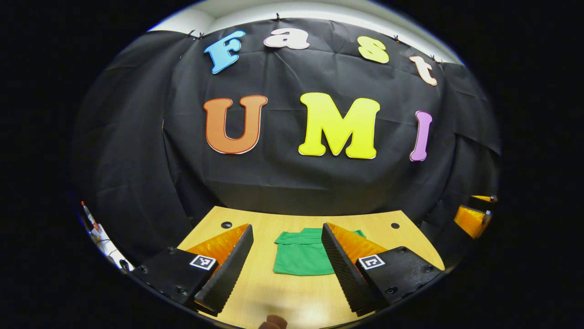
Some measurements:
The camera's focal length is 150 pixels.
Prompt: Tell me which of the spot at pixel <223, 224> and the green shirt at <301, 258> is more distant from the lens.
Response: The spot at pixel <223, 224>

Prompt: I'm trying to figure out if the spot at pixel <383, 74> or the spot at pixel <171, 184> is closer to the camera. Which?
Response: The spot at pixel <383, 74>

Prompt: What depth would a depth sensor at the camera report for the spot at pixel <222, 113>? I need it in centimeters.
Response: 53 cm

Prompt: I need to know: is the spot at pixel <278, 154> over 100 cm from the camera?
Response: No

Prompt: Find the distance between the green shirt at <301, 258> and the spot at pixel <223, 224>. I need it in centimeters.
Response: 39 cm

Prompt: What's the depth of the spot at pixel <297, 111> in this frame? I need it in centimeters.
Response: 52 cm

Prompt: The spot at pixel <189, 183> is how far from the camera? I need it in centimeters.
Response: 64 cm

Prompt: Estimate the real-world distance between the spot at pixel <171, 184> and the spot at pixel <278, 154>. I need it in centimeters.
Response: 59 cm

